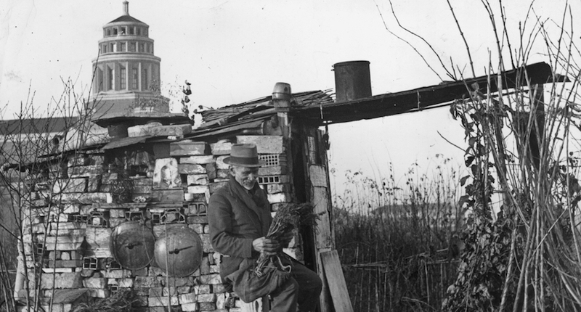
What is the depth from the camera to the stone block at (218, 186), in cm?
862.5
